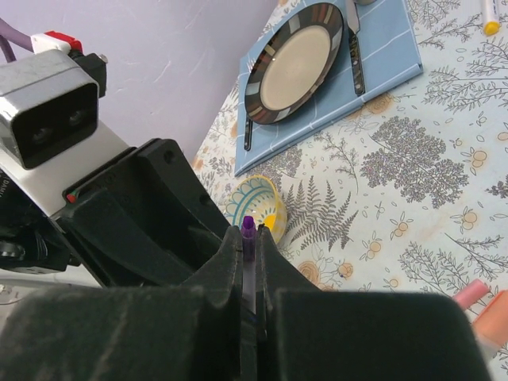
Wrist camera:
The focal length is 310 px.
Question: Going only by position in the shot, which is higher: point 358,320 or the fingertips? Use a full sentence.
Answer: The fingertips are higher in the shot.

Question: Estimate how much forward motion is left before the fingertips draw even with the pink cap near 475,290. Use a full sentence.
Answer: Ignoring sideways offset, the pink cap near 475,290 is ahead of the fingertips along the gripper's axis by 22 mm.

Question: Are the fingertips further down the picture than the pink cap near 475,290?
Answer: No.

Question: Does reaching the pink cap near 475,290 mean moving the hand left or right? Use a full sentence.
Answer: The lateral correction needed for the pink cap near 475,290 is to the right.

